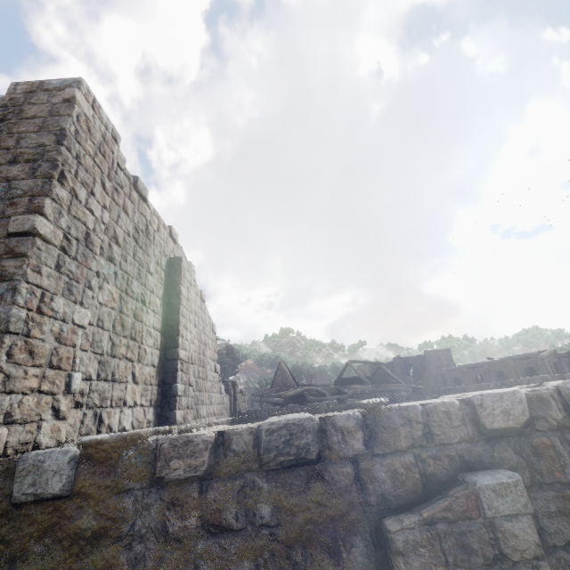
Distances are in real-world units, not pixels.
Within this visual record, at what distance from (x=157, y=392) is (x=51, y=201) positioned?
5223 mm

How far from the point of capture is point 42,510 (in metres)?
2.89

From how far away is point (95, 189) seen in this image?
520 centimetres

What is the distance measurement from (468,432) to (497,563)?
3.41 ft

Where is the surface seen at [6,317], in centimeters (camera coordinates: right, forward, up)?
(-326, 334, -38)

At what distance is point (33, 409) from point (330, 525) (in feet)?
12.4

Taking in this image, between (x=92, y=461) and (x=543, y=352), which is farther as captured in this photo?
(x=543, y=352)

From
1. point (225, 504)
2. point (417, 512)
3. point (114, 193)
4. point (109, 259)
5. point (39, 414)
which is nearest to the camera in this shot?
point (417, 512)

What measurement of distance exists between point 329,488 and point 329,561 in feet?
1.89

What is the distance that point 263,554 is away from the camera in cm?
273

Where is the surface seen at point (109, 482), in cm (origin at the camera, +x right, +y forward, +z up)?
(-183, 298, -206)

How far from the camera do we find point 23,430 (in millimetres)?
3420

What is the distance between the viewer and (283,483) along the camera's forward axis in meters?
2.97

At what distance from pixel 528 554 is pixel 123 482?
3834 mm

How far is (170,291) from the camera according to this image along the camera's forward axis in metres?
8.91

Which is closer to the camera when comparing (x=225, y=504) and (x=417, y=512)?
(x=417, y=512)

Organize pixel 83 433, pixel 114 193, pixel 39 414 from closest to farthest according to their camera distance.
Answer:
pixel 39 414
pixel 83 433
pixel 114 193

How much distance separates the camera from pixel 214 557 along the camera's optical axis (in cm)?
273

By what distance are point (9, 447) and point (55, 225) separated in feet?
9.47

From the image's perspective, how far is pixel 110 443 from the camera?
3113 millimetres

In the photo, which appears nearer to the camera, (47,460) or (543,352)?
(47,460)

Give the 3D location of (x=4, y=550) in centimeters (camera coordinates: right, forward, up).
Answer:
(-275, 279, -260)

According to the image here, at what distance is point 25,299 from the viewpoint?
3598 mm
